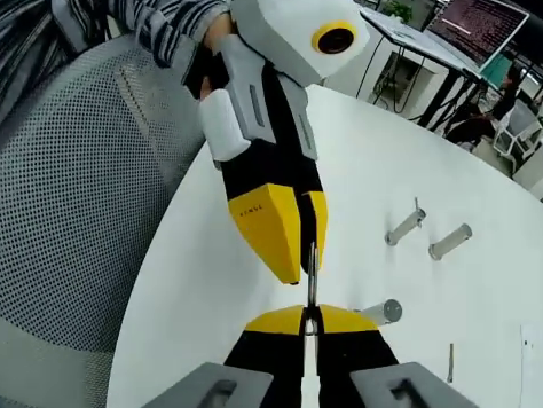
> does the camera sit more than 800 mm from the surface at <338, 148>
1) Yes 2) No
2)
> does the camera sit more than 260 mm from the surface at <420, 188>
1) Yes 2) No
1)
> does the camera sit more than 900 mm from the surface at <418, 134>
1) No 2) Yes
1)
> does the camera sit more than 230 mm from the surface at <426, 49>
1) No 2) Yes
2)
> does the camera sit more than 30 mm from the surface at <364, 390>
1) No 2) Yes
2)
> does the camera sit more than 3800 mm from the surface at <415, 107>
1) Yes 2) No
2)
